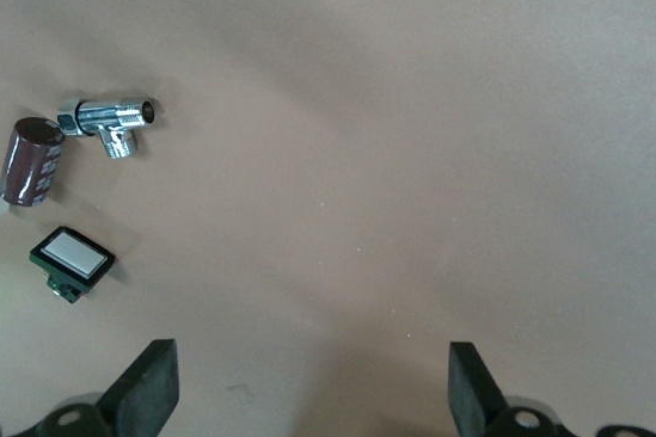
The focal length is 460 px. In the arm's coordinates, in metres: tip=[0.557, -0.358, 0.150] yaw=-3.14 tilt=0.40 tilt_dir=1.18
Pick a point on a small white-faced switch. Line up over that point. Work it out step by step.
Small white-faced switch: pixel (71, 263)
Going straight down, the gripper lands at: (363, 183)
Error right in the picture: about -0.219 m
Error up in the picture: about -0.070 m
Picture right, in the arm's axes = (cos(yaw), sin(yaw)) = (cos(-3.14), sin(-3.14)) = (-1.000, -0.002)
Picture up, in the arm's axes = (-sin(yaw), cos(yaw)) = (0.002, -1.000)
Move = error right * picture right + error up * picture up = -0.219 * (-1.000, -0.002) + (-0.070) * (0.002, -1.000) = (0.219, 0.070) m
New position = tip + move = (0.557, -0.358) + (0.219, 0.070) = (0.776, -0.288) m
Length of the move = sqrt(0.219^2 + 0.070^2) = 0.230 m
Lined up already (within 0.02 m)? 0.230 >= 0.02, so no
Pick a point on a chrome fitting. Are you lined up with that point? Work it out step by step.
Chrome fitting: pixel (105, 118)
Going straight down, the gripper lands at: (363, 183)
Error right in the picture: about -0.161 m
Error up in the picture: about 0.045 m
Picture right, in the arm's axes = (cos(yaw), sin(yaw)) = (cos(-3.14), sin(-3.14)) = (-1.000, -0.002)
Picture up, in the arm's axes = (-sin(yaw), cos(yaw)) = (0.002, -1.000)
Move = error right * picture right + error up * picture up = -0.161 * (-1.000, -0.002) + 0.045 * (0.002, -1.000) = (0.161, -0.045) m
New position = tip + move = (0.557, -0.358) + (0.161, -0.045) = (0.718, -0.403) m
Length of the move = sqrt(0.161^2 + (-0.045)^2) = 0.167 m
Lined up (within 0.02 m)? 0.167 >= 0.02, so no
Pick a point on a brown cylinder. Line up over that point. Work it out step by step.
Brown cylinder: pixel (34, 162)
Going straight down, the gripper lands at: (363, 183)
Error right in the picture: about -0.220 m
Error up in the picture: about 0.013 m
Picture right, in the arm's axes = (cos(yaw), sin(yaw)) = (cos(-3.14), sin(-3.14)) = (-1.000, -0.002)
Picture up, in the arm's axes = (-sin(yaw), cos(yaw)) = (0.002, -1.000)
Move = error right * picture right + error up * picture up = -0.220 * (-1.000, -0.002) + 0.013 * (0.002, -1.000) = (0.220, -0.013) m
New position = tip + move = (0.557, -0.358) + (0.220, -0.013) = (0.777, -0.371) m
Length of the move = sqrt(0.220^2 + (-0.013)^2) = 0.220 m
Lined up already (within 0.02 m)? 0.220 >= 0.02, so no
